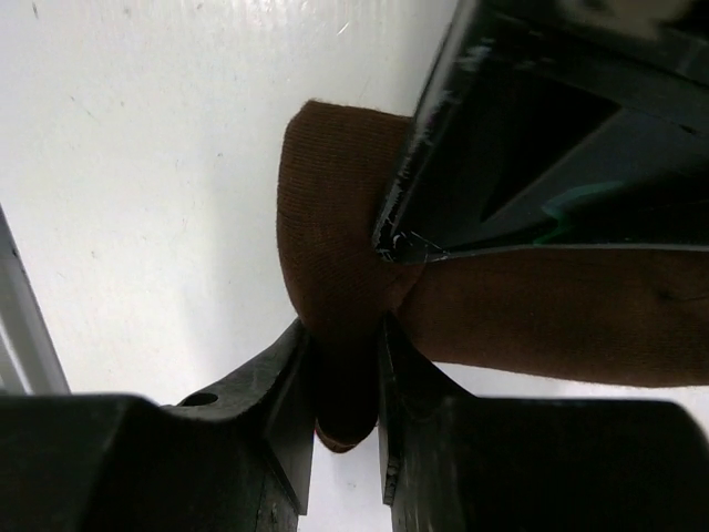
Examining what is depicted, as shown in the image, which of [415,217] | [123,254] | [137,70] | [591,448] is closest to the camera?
[591,448]

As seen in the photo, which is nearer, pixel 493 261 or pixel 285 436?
pixel 285 436

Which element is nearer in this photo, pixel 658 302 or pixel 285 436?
pixel 285 436

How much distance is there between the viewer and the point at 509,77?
6.3 centimetres

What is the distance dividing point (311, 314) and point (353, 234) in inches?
1.09

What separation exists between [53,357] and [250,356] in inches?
3.31

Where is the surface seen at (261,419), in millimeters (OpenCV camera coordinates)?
(-17, 26, 72)

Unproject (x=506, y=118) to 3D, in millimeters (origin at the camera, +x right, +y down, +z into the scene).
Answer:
(23, -24, 71)

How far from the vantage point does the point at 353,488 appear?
19.6 centimetres

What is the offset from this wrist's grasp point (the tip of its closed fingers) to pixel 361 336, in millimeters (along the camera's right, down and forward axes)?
(5, 4, -12)

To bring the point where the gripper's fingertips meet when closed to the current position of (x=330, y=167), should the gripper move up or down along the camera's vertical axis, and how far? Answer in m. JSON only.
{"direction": "up", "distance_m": 0.046}

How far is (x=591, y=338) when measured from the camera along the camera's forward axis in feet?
0.466

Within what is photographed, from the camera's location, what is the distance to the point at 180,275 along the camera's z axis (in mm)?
157

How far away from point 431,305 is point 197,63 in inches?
4.09

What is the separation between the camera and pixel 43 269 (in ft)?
0.523

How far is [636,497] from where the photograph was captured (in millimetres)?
29

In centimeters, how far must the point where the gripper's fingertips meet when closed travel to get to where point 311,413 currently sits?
3.4

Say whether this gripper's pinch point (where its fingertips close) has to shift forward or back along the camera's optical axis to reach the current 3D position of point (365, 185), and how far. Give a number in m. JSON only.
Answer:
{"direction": "back", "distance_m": 0.023}

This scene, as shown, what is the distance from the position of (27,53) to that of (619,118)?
0.522 ft

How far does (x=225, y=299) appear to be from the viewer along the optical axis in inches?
6.29

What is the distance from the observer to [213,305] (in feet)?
0.529

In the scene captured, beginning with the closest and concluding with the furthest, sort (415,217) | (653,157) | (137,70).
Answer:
1. (653,157)
2. (415,217)
3. (137,70)

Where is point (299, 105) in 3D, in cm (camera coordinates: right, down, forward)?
(-1.9, -4.8, 13.1)

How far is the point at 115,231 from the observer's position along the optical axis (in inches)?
5.95

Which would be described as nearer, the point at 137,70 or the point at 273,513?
the point at 273,513

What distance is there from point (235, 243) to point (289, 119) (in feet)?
0.153
